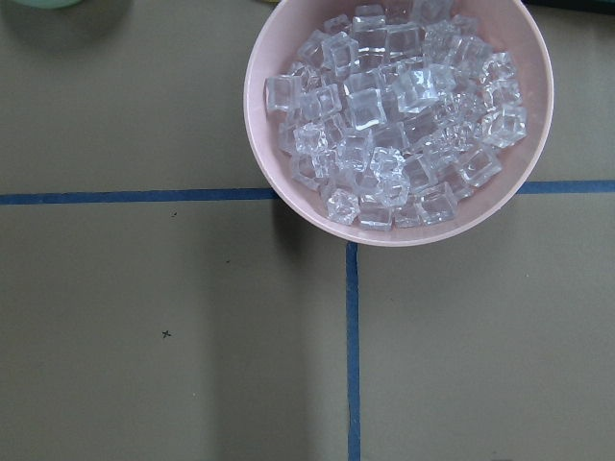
Question: How far is point (26, 230) from where the picture was taken, in cm? A rough figure will do. Say it as you would aloud.
Answer: Forty-two centimetres

Question: What depth would a depth sensor at the camera report for point (593, 401), in cm? A rough figure will do. Say it as you would aloud.
Answer: Thirty-seven centimetres

Question: depth of point (400, 298)
[cm] A rough figure will do. Say it as you would aloud.
Answer: Thirty-eight centimetres

Question: Let me know the depth of point (551, 367). [cm] A rough figure will do. Say it as you would aloud.
Answer: Thirty-seven centimetres

Question: Find out if point (299, 230) is farther than 56 centimetres from the camera
True or false?
Answer: False

Question: How far is point (593, 401) away from point (269, 239), in cm? A rough figure will do. Say it as you would aloud.
Answer: Thirty centimetres

Question: What's the depth of point (23, 17) in this frame, in cm? A rough figure will do. Say it as you would aloud.
Answer: Forty-three centimetres

Question: What is the true 3D distance from point (400, 298) to point (299, 230), in cm? A rough figure will do. Say it as you would aloud.
Answer: Eleven centimetres

